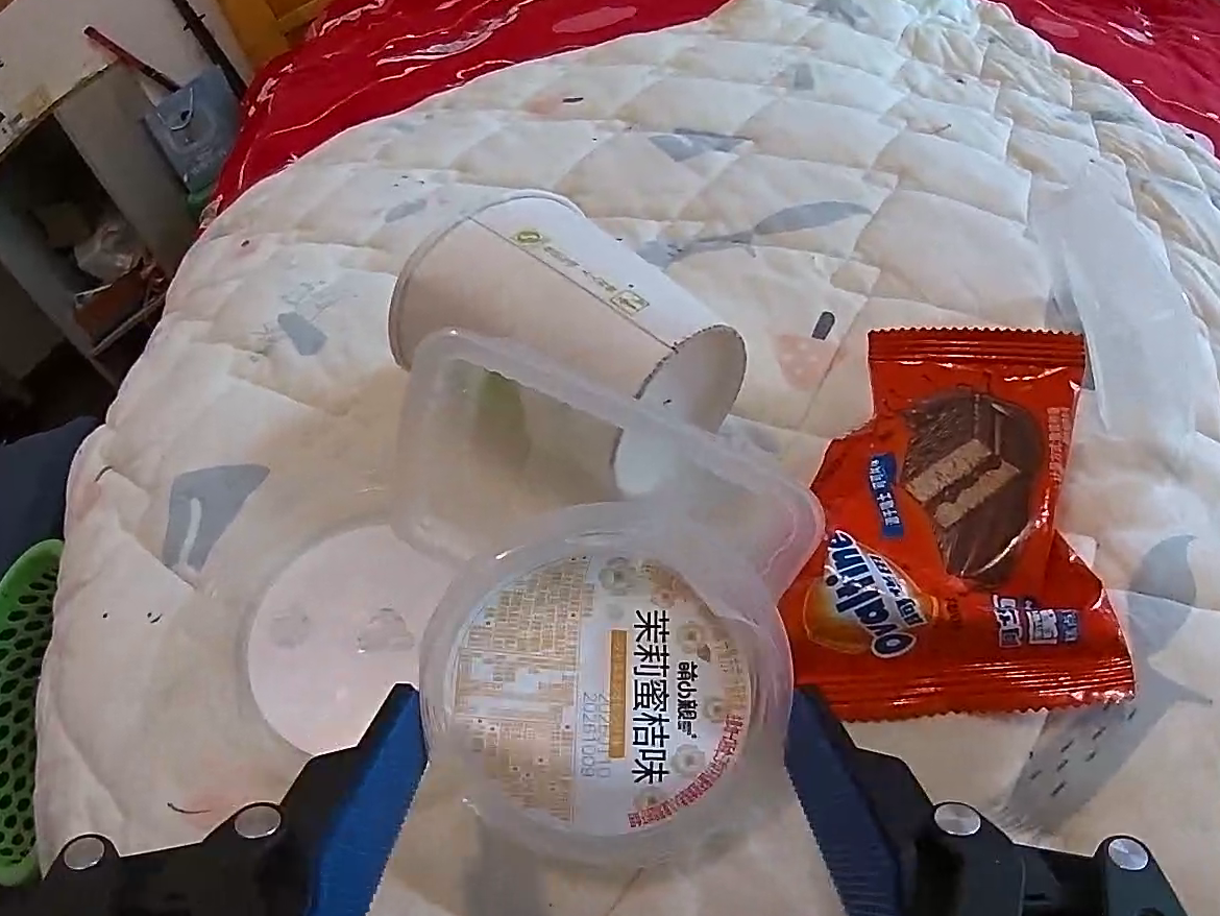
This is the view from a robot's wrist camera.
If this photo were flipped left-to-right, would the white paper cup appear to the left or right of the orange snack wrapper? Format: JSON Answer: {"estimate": "right"}
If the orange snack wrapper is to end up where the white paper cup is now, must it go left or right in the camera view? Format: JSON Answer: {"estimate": "left"}
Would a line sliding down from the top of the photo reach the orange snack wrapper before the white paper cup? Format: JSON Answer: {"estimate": "no"}
